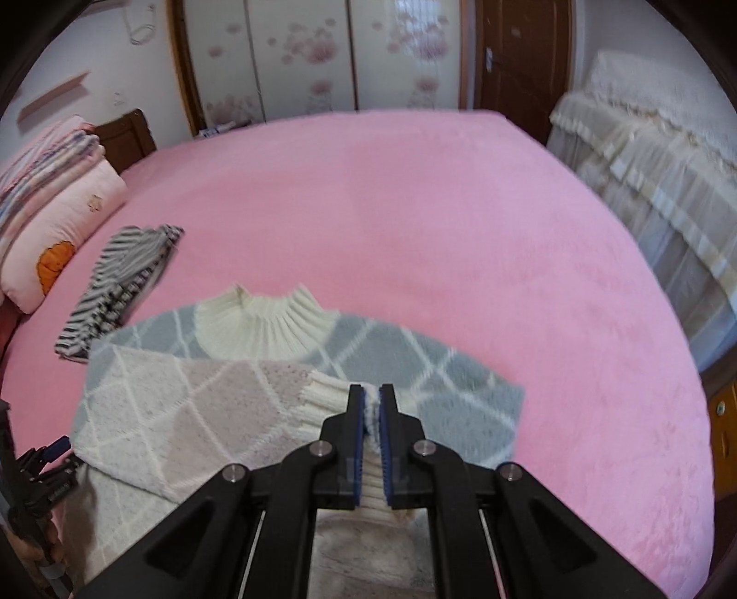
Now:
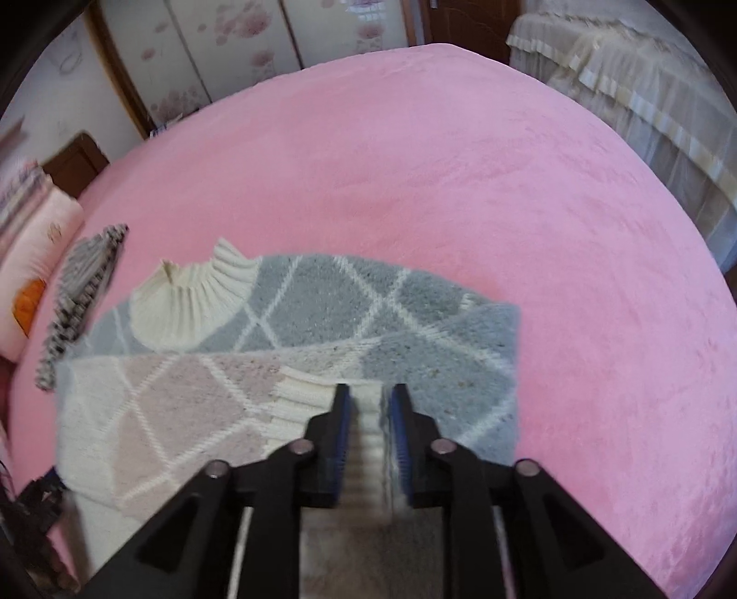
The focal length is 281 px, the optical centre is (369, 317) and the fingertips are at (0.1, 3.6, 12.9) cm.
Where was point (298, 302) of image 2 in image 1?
[368, 355]
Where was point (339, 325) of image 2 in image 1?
[400, 379]
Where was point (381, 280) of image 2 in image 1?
[435, 353]
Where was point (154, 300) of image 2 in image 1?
[224, 318]
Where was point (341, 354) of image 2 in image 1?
[404, 401]
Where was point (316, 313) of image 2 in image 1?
[383, 367]
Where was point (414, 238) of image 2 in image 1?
[457, 324]
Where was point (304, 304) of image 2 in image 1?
[373, 359]
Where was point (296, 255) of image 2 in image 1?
[368, 318]
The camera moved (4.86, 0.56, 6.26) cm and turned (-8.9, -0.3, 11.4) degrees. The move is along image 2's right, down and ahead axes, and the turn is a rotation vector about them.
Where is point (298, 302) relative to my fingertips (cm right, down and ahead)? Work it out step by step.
In image 1: (368, 355)
Lens distortion: small
Corrected for the turn = (368, 355) rotated by (8.9, 0.3, -11.4) degrees = (373, 311)
Shift in x = 373 − 298 = 75 px
Pixels from centre = 373 − 369 = 4 px
Depth = (focal length × move right − pixels from centre × move ahead) ÷ shift = (281 × 4.86 − 4 × 6.26) ÷ 75 = (1365.66 − 25.04) ÷ 75 = 1340.62 ÷ 75 = 17.9 cm
Right of the camera ≈ -4.7 cm
Down from the camera ≈ -1.0 cm
From the fingertips = (right, down, depth) − fingertips = (-4.7, -1.0, 17.9) − (0.1, 3.6, 12.9) = (-4.8, -4.6, 5.0) cm
Between the fingers? no
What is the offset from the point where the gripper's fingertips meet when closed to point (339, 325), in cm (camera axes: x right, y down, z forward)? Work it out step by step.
In image 1: (400, 379)
Lens distortion: small
Corrected for the turn = (400, 379) rotated by (8.9, 0.3, -11.4) degrees = (408, 327)
Shift in x = 408 − 339 = 69 px
Pixels from centre = 408 − 369 = 39 px
Depth = (focal length × move right − pixels from centre × move ahead) ÷ shift = (281 × 4.86 − 39 × 6.26) ÷ 69 = (1365.66 − 244.14) ÷ 69 = 1121.52 ÷ 69 = 16.3 cm
Right of the camera = (x − centre x) × depth ÷ focal length = (339 − 369) × 16.3 ÷ 281 = -1.7 cm
Down from the camera = (y − centre y) × depth ÷ focal length = (325 − 317) × 16.3 ÷ 281 = 0.5 cm
From the fingertips = (right, down, depth) − fingertips = (-1.7, 0.5, 16.3) − (0.1, 3.6, 12.9) = (-1.8, -3.1, 3.4) cm
Between the fingers? no
